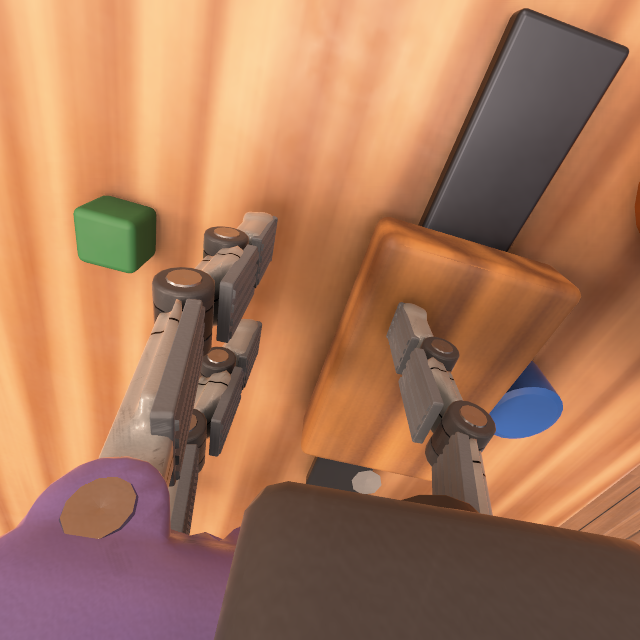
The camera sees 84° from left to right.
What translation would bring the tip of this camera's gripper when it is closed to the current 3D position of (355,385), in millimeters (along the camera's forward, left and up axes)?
(44, -16, -34)

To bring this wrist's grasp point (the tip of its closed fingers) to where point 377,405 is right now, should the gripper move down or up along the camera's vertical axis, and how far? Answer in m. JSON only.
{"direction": "down", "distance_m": 0.047}

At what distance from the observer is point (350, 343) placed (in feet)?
0.601

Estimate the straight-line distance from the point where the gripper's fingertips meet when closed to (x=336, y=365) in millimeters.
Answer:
46

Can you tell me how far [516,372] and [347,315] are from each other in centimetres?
9.5

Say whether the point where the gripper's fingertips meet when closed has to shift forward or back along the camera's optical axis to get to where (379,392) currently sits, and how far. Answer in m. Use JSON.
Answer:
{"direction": "forward", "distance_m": 0.046}

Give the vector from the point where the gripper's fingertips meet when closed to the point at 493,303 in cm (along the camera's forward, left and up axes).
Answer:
(1.2, -7.8, 1.1)

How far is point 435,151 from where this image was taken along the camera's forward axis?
0.175 metres

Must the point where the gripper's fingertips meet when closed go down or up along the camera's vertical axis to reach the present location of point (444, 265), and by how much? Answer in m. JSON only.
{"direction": "up", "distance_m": 0.028}

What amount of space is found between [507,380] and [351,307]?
0.094 m

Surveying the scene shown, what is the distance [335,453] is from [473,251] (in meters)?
0.151

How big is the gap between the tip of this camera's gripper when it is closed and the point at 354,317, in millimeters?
27

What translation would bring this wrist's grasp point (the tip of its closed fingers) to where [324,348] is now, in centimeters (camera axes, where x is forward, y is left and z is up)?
(9.2, 0.1, -1.7)

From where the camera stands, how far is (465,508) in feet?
0.094

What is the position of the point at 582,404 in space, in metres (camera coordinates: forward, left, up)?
(0.264, -0.196, -0.063)

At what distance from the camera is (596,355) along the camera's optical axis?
0.783 ft

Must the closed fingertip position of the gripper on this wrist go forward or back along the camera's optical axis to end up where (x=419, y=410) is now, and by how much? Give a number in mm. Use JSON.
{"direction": "back", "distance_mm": 34}

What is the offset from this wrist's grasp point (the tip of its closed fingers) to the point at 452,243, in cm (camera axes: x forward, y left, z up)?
(1.3, -5.9, 4.0)

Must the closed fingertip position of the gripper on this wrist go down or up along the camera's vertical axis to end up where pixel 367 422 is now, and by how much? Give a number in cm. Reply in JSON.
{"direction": "down", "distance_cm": 5.9}

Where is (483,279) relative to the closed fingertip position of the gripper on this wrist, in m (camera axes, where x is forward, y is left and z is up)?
(0.005, -0.070, 0.022)
